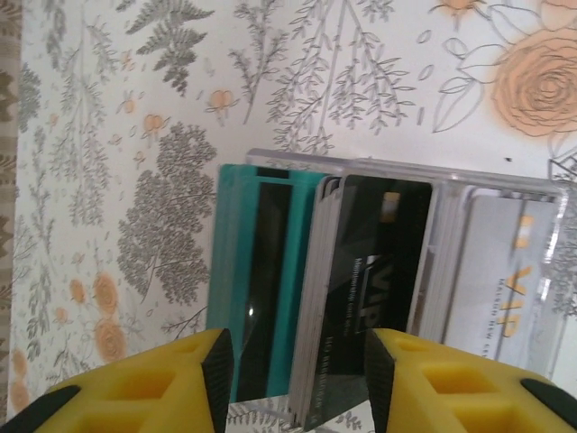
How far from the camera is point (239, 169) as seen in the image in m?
0.120

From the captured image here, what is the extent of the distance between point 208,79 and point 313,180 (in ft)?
0.417

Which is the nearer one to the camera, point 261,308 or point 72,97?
point 261,308

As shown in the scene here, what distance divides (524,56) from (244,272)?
13.9cm

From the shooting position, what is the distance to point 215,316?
0.422 feet

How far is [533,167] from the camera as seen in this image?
14.0 centimetres

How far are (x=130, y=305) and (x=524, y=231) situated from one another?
259 millimetres

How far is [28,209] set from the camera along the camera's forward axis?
32.5cm

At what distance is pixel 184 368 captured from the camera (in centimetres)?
7.0

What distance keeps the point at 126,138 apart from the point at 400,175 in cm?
21.1

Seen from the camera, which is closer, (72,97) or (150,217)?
(150,217)

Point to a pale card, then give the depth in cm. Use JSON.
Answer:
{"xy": [505, 271], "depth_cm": 11.7}

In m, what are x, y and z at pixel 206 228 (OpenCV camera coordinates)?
(-0.055, 0.007, 0.224)

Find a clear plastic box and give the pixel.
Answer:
[270, 159]

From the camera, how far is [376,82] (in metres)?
0.167

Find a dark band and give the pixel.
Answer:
[267, 271]

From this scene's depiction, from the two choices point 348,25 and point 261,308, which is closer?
point 261,308

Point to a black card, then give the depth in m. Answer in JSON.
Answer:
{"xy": [379, 262], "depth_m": 0.120}

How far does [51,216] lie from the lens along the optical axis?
30.8cm

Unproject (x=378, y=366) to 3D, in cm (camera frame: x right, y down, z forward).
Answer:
(2.0, 3.5, 8.1)

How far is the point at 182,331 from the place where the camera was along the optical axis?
243 mm
